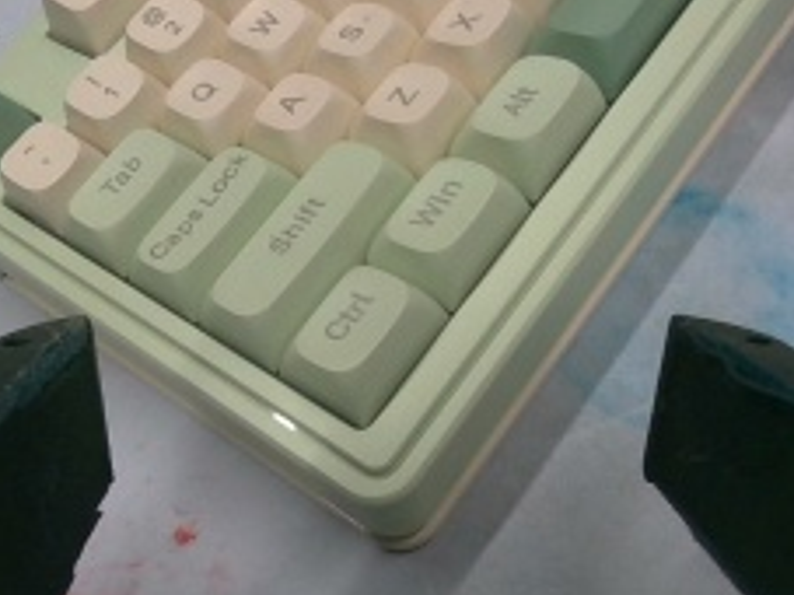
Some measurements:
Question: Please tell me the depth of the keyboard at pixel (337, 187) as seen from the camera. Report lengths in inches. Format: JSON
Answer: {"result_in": 5.0}

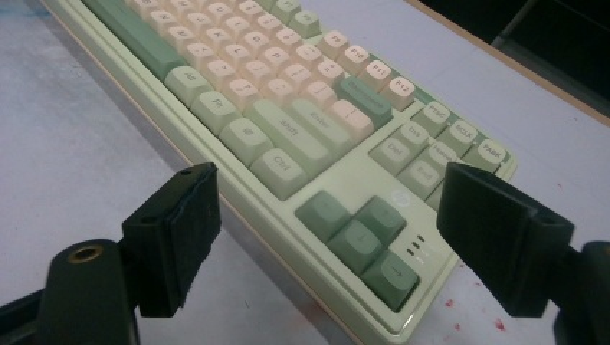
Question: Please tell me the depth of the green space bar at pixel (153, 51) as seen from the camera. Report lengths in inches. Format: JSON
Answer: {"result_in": 6.7}

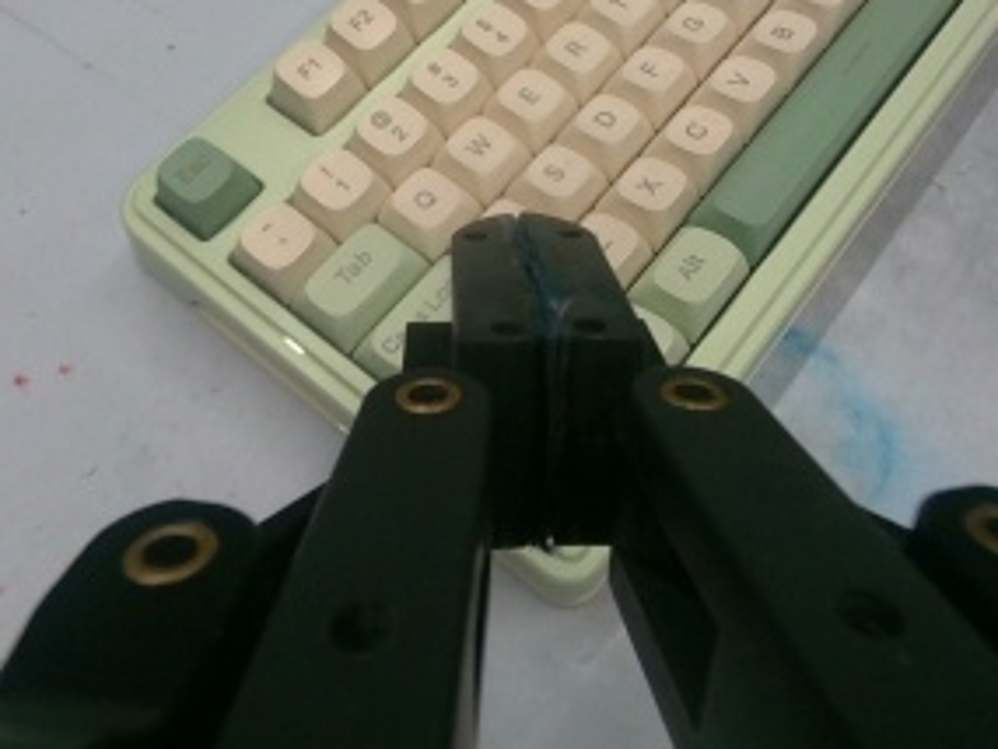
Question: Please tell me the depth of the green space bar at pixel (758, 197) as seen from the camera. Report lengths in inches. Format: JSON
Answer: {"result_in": 6.5}

